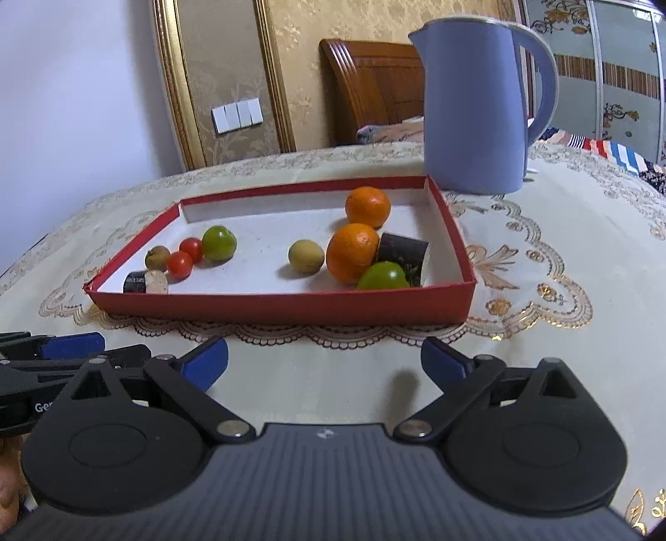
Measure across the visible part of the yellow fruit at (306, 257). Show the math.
True size: about 2.9 cm
Opposite edges: (306, 239), (306, 275)
Size in the image = 275 - 239 = 36 px
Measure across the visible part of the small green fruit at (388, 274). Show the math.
True size: about 2.9 cm
Opposite edges: (362, 276), (406, 274)
Size in the image = sqrt((406 - 362)^2 + (276 - 274)^2) = 44 px
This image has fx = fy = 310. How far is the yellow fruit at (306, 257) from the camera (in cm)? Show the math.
Depth = focal length * true size / size in the image = 310 * 2.9 / 36 = 25.0 cm
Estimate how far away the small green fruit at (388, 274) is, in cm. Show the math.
Depth = focal length * true size / size in the image = 310 * 2.9 / 44 = 20.4 cm
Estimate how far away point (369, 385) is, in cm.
16.2
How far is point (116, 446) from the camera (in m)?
0.043
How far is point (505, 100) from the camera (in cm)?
29.6
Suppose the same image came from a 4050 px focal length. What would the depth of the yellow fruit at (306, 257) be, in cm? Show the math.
Depth = focal length * true size / size in the image = 4050 * 2.9 / 36 = 326.2 cm
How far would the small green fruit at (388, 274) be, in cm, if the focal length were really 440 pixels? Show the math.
Depth = focal length * true size / size in the image = 440 * 2.9 / 44 = 29.0 cm
